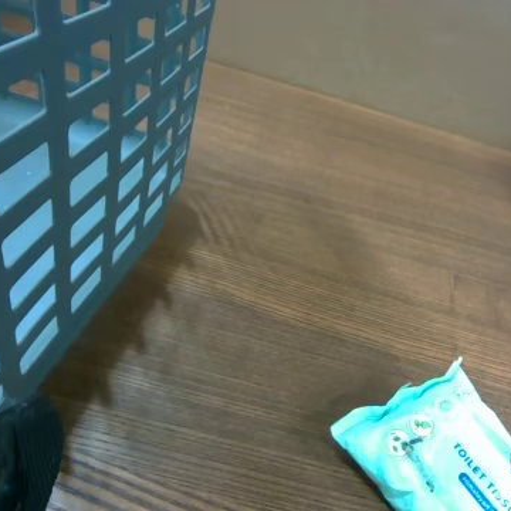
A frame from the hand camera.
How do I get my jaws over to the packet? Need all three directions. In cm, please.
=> 6.3 cm right; 10.6 cm down; 8.7 cm forward
